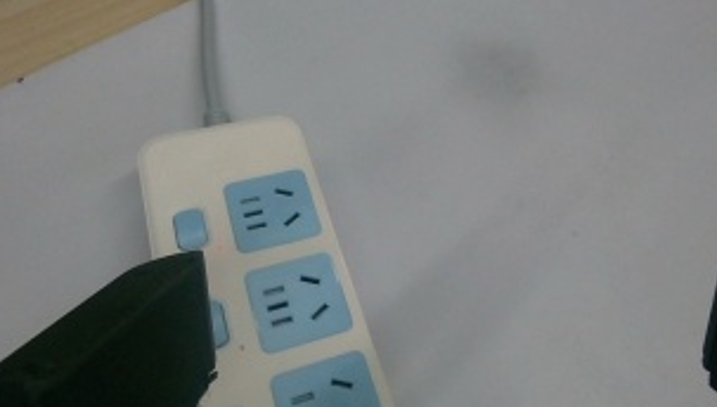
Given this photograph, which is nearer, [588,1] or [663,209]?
[663,209]

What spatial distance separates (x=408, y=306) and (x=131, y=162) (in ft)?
0.49

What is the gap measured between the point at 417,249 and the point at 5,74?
9.97 inches

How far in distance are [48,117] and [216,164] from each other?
10.5cm

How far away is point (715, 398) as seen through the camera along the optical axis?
8.34 inches

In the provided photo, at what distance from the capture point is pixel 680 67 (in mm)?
322

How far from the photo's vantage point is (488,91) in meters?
0.30

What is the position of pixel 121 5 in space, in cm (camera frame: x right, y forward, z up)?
(-14.8, 34.8, 12.4)

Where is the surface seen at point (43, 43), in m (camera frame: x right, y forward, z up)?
(-0.184, 0.328, 0.093)

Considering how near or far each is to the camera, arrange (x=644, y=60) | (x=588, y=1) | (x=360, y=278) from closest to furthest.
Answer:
1. (x=360, y=278)
2. (x=644, y=60)
3. (x=588, y=1)

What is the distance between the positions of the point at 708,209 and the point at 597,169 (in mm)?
65

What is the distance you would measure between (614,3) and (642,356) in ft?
0.83

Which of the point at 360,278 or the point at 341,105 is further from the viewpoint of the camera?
the point at 341,105

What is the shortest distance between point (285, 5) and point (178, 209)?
16.8 centimetres

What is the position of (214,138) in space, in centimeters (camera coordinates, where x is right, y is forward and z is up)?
(-6.2, 23.5, 2.8)

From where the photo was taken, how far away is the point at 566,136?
0.29 meters

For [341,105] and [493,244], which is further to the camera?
[341,105]

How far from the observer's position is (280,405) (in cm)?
17.6

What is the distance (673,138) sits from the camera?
0.29 meters

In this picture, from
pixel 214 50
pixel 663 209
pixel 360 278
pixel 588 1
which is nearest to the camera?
pixel 360 278

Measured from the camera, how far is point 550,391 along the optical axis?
212 mm

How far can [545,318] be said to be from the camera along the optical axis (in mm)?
229

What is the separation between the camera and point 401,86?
0.30 meters
